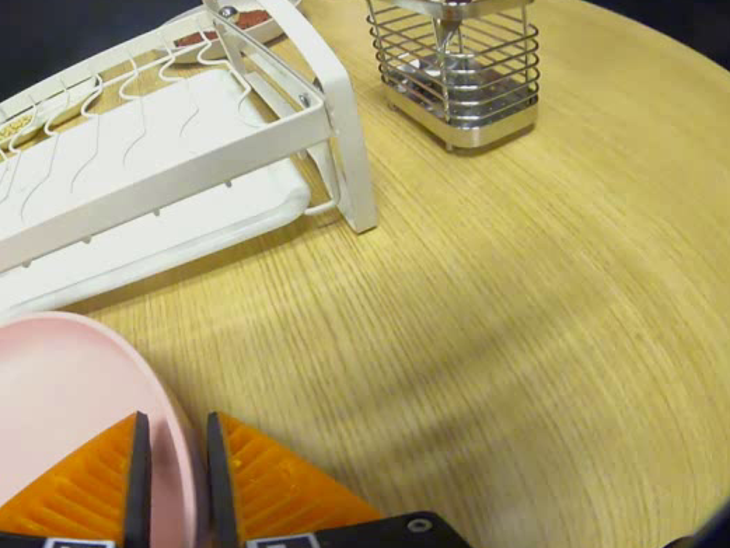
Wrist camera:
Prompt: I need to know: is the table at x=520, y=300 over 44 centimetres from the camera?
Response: no

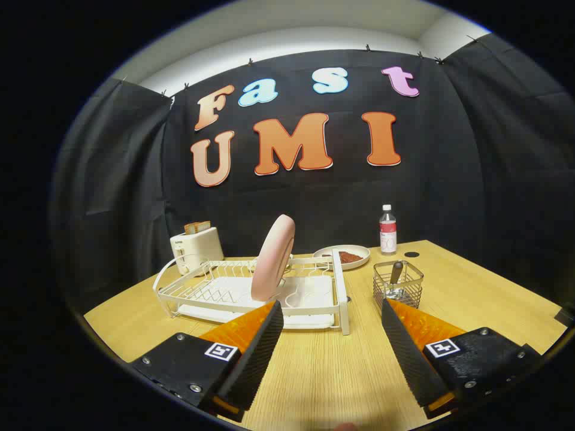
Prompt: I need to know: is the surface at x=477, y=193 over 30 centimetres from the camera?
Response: yes

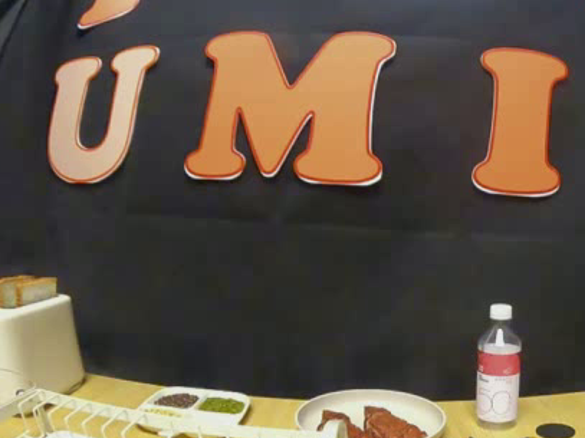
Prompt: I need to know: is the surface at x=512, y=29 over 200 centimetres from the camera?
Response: no

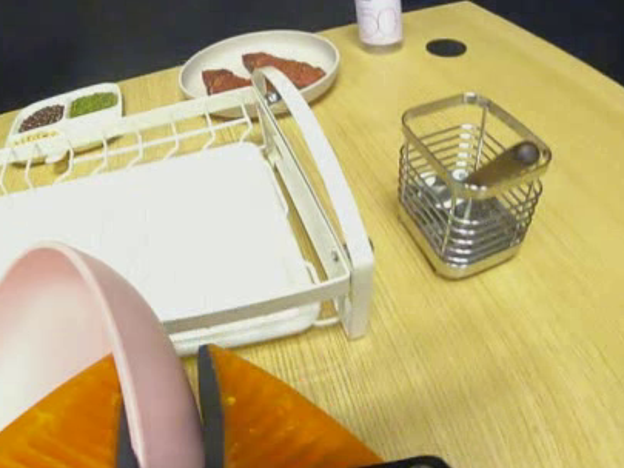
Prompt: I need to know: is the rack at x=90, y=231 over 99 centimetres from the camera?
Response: no

